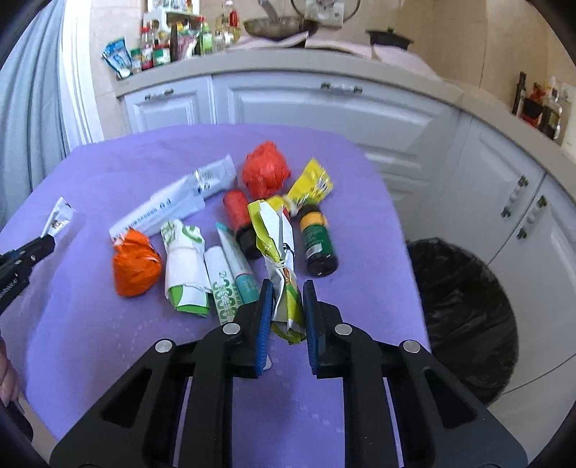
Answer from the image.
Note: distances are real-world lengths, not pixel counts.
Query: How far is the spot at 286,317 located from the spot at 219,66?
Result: 68.5cm
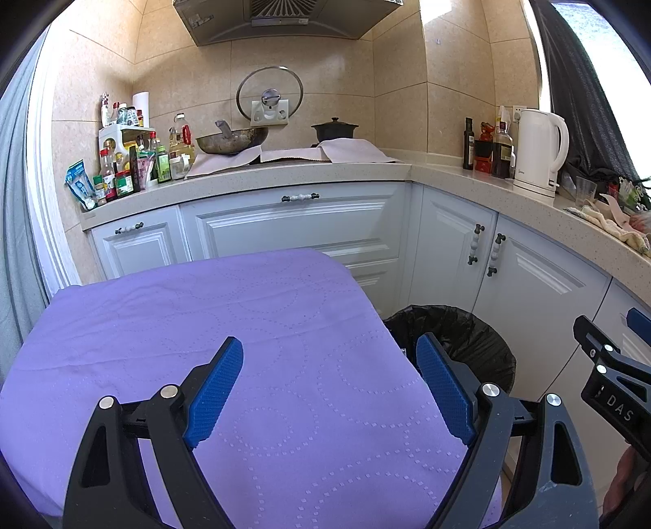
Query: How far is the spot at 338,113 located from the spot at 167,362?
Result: 132.6cm
